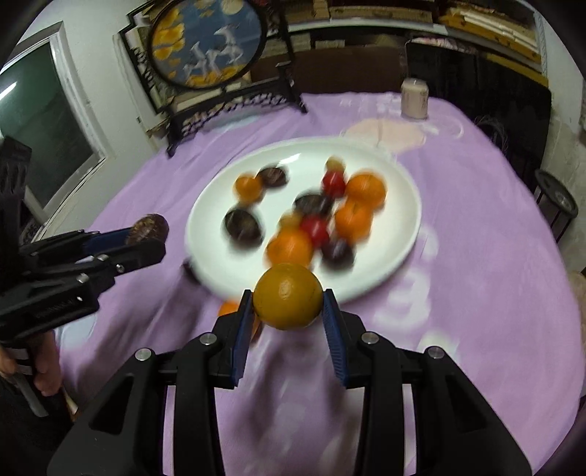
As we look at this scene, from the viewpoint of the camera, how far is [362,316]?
173 millimetres

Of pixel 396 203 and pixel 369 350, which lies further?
pixel 396 203

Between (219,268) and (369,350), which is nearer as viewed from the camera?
(369,350)

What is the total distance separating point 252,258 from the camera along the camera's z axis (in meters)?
0.229

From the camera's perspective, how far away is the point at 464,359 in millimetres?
120

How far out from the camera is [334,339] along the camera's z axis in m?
0.084

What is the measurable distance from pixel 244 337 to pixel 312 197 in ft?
0.581

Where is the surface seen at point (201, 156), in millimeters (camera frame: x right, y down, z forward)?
(-199, -186, 454)

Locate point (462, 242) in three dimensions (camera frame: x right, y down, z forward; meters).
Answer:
(0.183, 0.004, 0.188)

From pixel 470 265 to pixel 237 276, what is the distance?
235 millimetres

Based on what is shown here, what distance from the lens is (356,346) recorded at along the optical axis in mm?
73

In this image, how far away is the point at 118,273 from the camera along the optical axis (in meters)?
0.113

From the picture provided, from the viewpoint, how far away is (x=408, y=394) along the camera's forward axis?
115mm

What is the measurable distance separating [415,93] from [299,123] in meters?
0.277

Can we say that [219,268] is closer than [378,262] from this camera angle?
No

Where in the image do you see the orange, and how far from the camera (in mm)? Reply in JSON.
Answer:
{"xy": [288, 296], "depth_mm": 106}

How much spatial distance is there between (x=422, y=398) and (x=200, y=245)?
0.757ft

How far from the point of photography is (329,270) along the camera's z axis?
0.202 m
